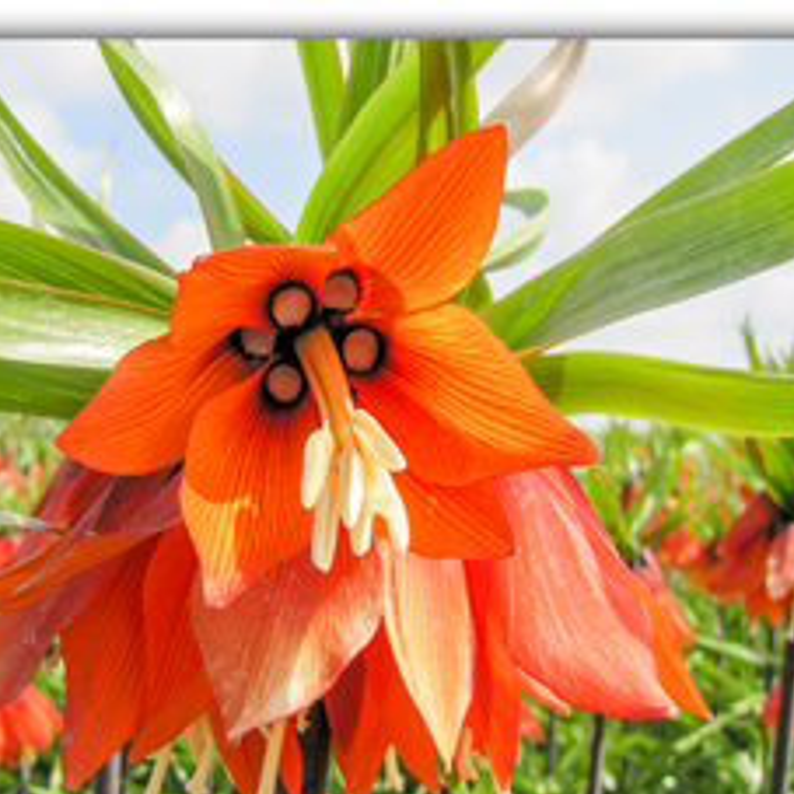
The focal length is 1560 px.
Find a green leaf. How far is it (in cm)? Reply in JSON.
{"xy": [753, 222], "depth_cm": 26.4}
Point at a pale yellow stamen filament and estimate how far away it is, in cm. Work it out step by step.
Position in the image: (348, 463)
Edges: (320, 330), (362, 554)
Size in pixels = √((362 - 320)² + (554 - 330)²) = 228 px
Actual size ≈ 4.0 cm
Distance from the camera = focal length × actual size / size in pixels = 1560 × 4.0 / 228 = 27.4 cm
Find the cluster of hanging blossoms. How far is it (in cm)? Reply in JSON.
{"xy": [330, 526], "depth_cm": 26.6}
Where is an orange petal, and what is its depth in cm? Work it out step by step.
Position in the image: (575, 606)
Edges: (512, 477), (627, 715)
Size in pixels = √((627 - 512)² + (715 - 477)²) = 264 px
Actual size ≈ 4.6 cm
Distance from the camera = focal length × actual size / size in pixels = 1560 × 4.6 / 264 = 27.2 cm
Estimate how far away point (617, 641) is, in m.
0.273
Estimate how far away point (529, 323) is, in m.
0.286
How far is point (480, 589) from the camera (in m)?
0.275
